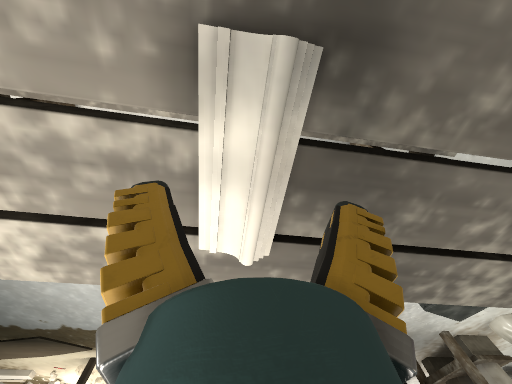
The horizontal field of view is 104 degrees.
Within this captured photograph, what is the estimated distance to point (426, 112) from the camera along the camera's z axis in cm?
14.6

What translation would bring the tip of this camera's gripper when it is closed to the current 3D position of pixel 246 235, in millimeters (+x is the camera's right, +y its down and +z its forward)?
(-7, 23, 59)

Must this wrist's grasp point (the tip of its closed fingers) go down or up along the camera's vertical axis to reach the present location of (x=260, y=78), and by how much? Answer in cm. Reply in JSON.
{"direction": "up", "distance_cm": 8.4}

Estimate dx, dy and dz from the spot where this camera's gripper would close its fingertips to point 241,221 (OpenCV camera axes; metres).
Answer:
(-0.011, 0.011, 0.060)

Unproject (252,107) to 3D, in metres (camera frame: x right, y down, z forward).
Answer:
(-0.002, -0.055, 0.130)

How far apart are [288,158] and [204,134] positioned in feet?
0.212

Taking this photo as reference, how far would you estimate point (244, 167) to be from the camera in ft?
0.499

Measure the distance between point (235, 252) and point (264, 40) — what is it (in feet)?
0.562

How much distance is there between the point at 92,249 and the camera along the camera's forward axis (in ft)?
0.684

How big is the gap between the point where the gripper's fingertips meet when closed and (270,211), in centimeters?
5.9

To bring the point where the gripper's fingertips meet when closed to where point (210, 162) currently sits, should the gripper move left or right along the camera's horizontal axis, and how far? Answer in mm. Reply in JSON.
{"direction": "left", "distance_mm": 33}

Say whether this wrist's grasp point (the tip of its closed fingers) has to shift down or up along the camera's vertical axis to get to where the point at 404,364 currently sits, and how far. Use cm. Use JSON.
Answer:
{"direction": "down", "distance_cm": 2.6}

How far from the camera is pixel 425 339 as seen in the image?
210.6 centimetres

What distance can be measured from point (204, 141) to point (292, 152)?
0.066 m

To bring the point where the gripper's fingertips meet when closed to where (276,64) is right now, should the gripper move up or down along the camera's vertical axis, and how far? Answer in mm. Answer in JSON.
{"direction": "up", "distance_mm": 85}

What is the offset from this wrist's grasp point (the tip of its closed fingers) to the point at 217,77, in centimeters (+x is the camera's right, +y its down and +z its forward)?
(-2.2, -8.5, 0.5)

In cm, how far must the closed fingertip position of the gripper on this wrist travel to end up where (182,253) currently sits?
5.3

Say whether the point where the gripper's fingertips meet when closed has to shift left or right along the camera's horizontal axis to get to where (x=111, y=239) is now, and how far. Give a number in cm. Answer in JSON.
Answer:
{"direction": "left", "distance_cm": 4.7}

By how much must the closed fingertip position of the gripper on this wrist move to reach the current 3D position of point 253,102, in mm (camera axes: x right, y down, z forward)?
(0, -73, 11)

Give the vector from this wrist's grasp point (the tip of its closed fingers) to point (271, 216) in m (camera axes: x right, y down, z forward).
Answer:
(0.016, 0.007, 0.060)
